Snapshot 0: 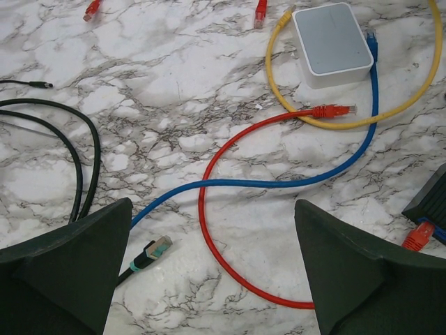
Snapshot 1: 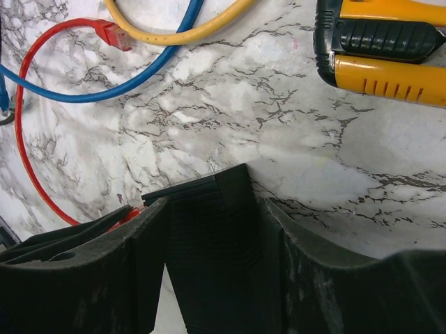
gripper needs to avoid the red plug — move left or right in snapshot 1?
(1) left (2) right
(2)
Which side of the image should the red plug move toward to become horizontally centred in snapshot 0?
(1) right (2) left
(2)
